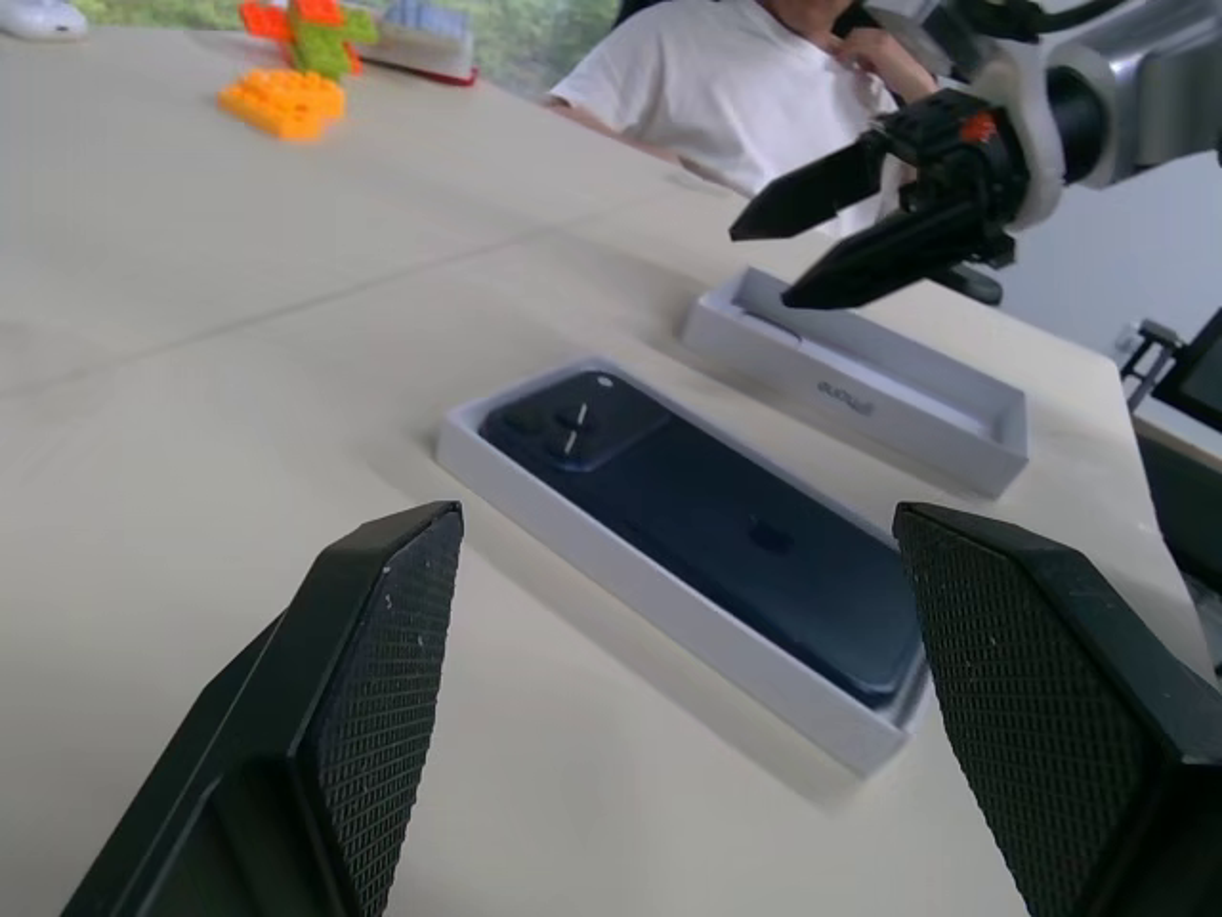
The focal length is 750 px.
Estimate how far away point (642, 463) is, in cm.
25.5
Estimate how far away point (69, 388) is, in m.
0.235
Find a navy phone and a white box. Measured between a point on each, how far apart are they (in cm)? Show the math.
Navy phone: pixel (787, 564), depth ≈ 23.3 cm
White box: pixel (913, 421), depth ≈ 35.8 cm
Offset in the image plane ≈ 10.4 cm
Depth offset = 35.8 - 23.3 = 12.5 cm
Total distance = sqrt(offset in the image plane^2 + depth offset^2) = sqrt(10.4^2 + 12.5^2) = 16.3 cm
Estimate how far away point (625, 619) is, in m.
0.228
